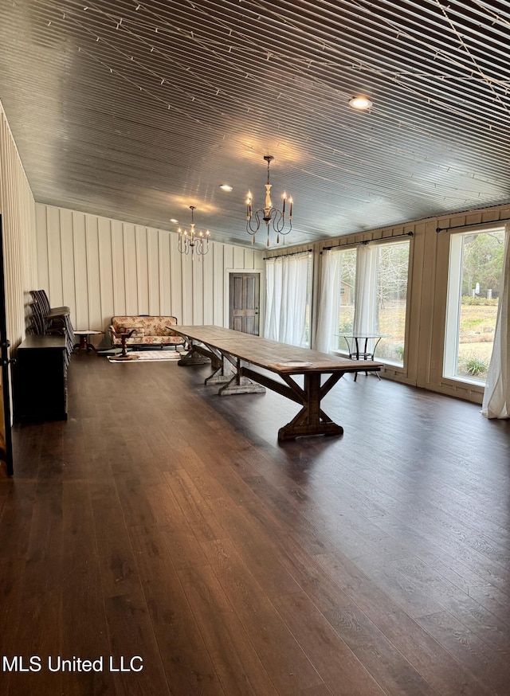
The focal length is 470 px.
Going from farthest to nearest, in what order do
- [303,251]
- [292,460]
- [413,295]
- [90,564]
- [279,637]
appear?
1. [303,251]
2. [413,295]
3. [292,460]
4. [90,564]
5. [279,637]

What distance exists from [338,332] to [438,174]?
4.39m

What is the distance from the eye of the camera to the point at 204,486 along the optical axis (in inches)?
122

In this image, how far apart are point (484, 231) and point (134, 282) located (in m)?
7.54

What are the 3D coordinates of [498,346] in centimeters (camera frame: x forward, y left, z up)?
(509, -265, 1)

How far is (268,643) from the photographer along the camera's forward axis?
169 cm

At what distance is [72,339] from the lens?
9656 millimetres

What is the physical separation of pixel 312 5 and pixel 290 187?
11.8ft

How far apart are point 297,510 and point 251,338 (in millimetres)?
3695

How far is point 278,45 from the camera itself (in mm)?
2793

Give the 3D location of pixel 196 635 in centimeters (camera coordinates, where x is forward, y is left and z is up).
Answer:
(172, 21, -106)

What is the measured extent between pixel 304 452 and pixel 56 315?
534 cm

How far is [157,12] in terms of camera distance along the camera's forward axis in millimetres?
2697

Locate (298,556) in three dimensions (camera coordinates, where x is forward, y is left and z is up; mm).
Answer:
(2270, -211, -1011)

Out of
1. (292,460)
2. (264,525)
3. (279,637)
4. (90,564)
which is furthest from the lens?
(292,460)

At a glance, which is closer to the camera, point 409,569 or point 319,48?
point 409,569

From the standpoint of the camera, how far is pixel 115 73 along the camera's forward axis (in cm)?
359

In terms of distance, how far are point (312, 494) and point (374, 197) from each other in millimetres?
4231

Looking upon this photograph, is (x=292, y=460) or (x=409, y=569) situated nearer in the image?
(x=409, y=569)

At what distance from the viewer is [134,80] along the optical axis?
365cm

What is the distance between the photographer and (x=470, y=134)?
12.2 ft

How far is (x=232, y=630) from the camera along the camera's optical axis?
1749 millimetres

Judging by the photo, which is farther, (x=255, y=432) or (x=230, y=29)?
(x=255, y=432)
